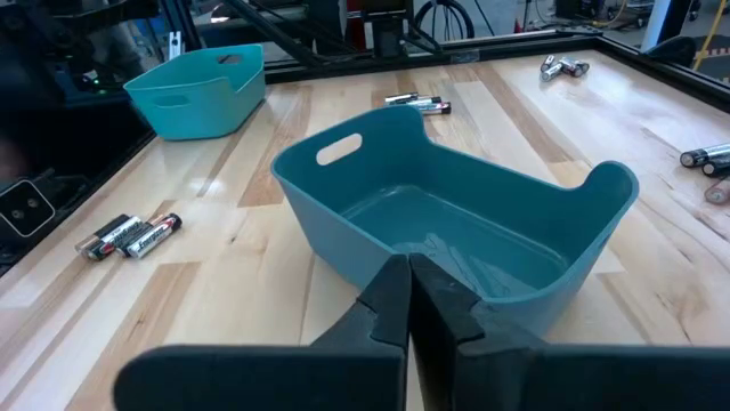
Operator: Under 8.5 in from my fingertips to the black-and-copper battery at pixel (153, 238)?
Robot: No.
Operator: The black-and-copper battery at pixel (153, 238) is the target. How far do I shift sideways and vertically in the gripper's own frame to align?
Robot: 7.9 in left, 3.2 in down.
